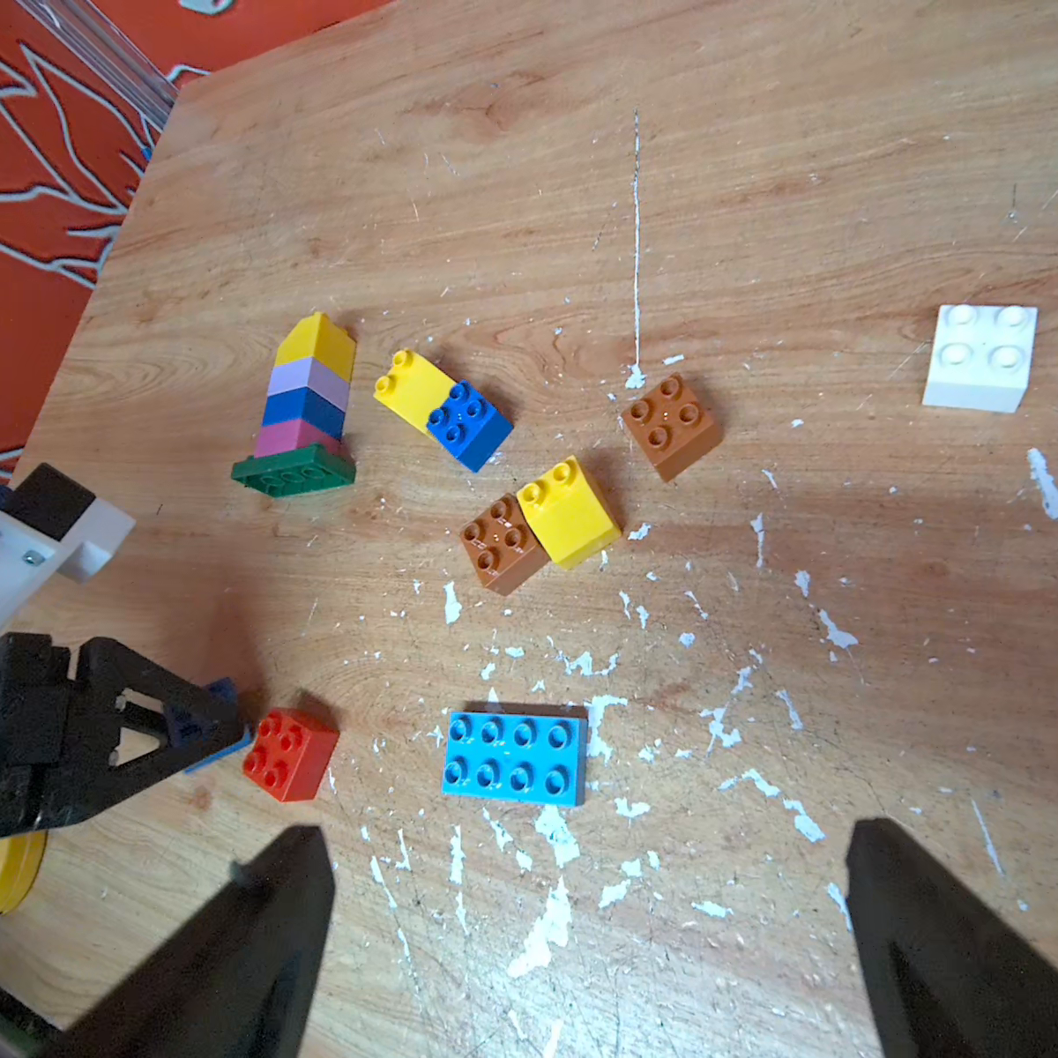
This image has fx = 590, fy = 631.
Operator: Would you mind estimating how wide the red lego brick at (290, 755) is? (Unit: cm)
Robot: About 3.7cm, judging by the image.
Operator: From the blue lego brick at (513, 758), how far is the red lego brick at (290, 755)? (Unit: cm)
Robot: Estimated: 11.6cm.
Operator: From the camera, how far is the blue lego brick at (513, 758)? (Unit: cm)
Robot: The camera is 25.2cm from the blue lego brick at (513, 758).
